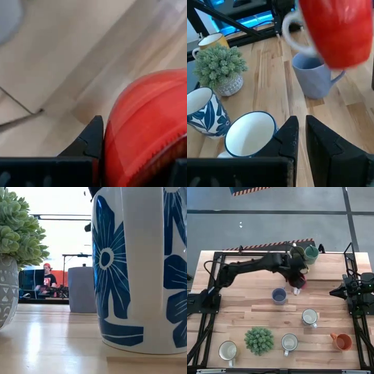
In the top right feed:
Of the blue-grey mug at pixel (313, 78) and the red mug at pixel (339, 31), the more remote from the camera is the blue-grey mug.
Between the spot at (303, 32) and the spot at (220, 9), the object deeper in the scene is the spot at (220, 9).
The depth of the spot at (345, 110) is 14.5 inches.
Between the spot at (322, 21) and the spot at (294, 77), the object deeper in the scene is the spot at (294, 77).
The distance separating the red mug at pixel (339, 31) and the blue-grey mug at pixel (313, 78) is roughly 7.0 inches.
